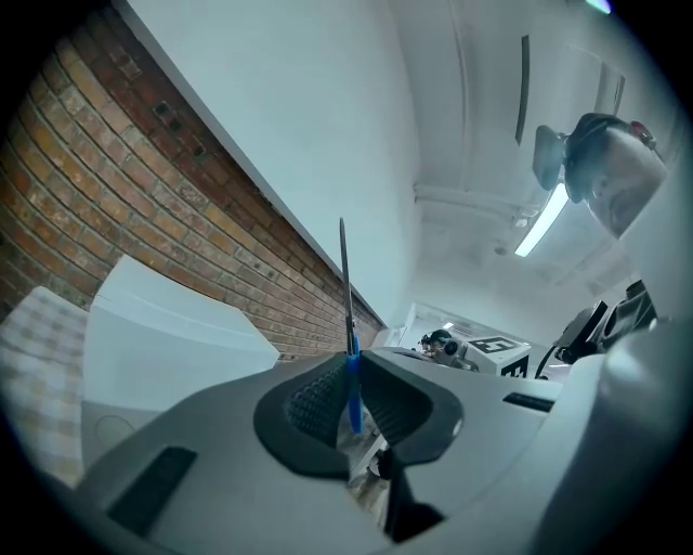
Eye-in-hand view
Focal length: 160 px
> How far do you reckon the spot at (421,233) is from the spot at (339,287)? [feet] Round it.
8 feet
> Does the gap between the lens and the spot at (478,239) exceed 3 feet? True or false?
True
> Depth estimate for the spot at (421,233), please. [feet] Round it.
10 feet
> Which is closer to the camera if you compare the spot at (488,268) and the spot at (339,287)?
The spot at (339,287)
